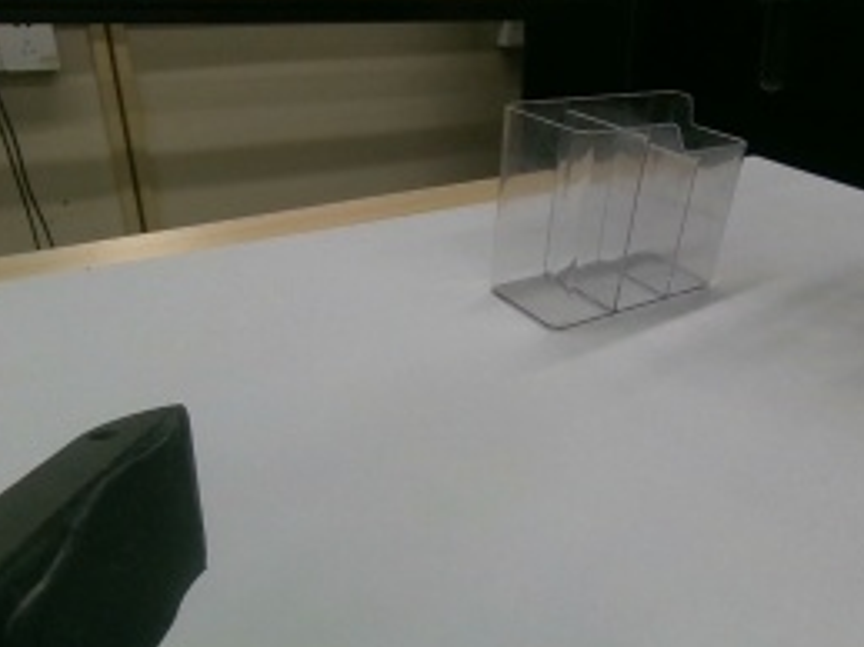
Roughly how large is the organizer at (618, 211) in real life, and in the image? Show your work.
Actual size ≈ 12.1 cm
Edges: (617, 95), (617, 311)
Size in the image = 311 - 95 = 216 px
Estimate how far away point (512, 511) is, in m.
0.254
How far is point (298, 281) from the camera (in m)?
0.399
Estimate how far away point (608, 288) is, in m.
0.378
